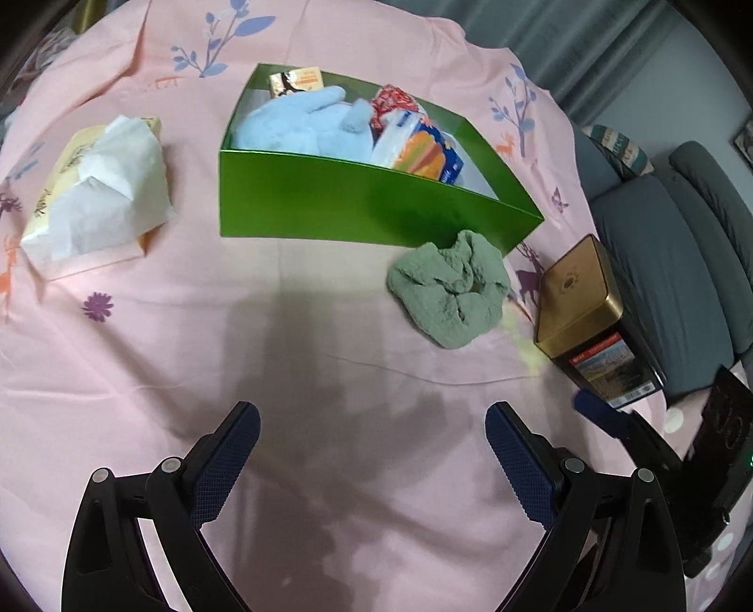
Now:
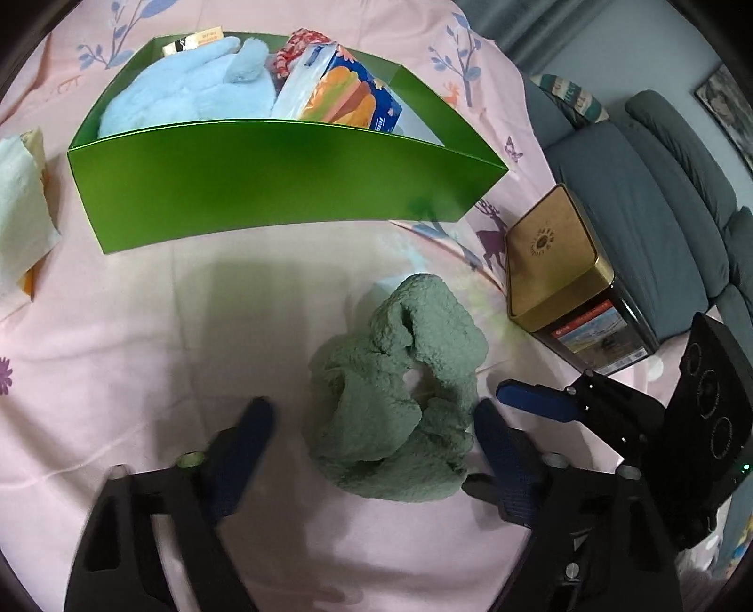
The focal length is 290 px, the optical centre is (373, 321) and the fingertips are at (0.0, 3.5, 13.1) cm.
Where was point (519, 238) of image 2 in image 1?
[552, 280]
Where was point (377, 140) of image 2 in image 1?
[444, 190]
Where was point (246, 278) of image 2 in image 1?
[336, 277]
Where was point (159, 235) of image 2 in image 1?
[270, 231]
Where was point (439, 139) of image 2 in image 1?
[493, 190]
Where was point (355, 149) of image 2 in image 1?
[428, 195]
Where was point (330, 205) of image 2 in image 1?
[404, 234]
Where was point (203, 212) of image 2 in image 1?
[309, 222]
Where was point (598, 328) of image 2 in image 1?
[609, 359]
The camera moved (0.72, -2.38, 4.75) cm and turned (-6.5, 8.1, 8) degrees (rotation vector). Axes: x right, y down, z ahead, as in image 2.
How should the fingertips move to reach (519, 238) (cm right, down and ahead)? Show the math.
In image 1: (552, 280)
Lens distortion: too large to triangulate
Estimated depth ≈ 24.6 cm
Right of the camera ≈ 14.0 cm
Down from the camera ≈ -8.0 cm
Offset = (right, down, depth) - fingertips = (14.0, -8.0, 24.6) - (0.0, 3.5, 13.1) = (14.0, -11.5, 11.5) cm
If I closed now, would that point be between the fingertips? no
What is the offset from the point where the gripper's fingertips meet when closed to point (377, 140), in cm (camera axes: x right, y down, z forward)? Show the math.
In image 1: (444, 190)
Lens distortion: too large to triangulate
Estimated depth ≈ 12.2 cm
Right of the camera ≈ 0.2 cm
Down from the camera ≈ -8.8 cm
Offset = (right, down, depth) - fingertips = (0.2, -8.8, 12.2) - (0.0, 3.5, 13.1) = (0.2, -12.3, -0.9) cm
If I closed now, would that point be between the fingertips? no
